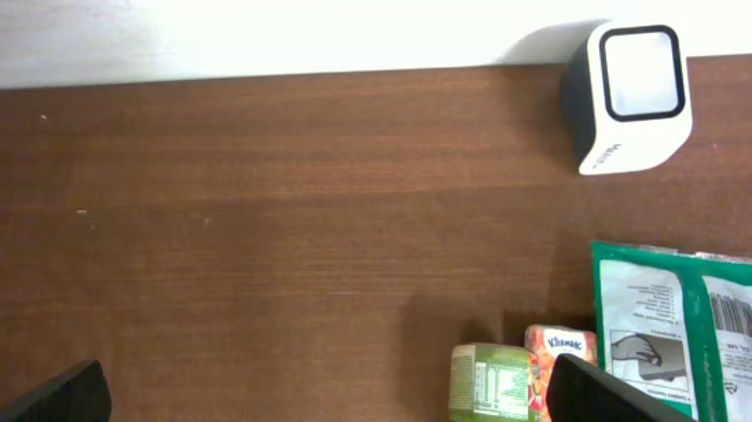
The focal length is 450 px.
Q: how far in front of the tool tip is the green-lidded jar, along the approach
A. 9.9 cm
B. 15.7 cm
A: B
Q: Operator question: how far should I jog the arm left/right and up/down to center on the white barcode scanner?
A. 26.5 cm to the right / 0.4 cm up
B. 26.5 cm to the left / 0.4 cm up
A: A
Q: how much do we shift the wrist sideways to center the fingers on the green-lidded jar
A. 11.6 cm to the left
B. 11.6 cm to the right
A: B
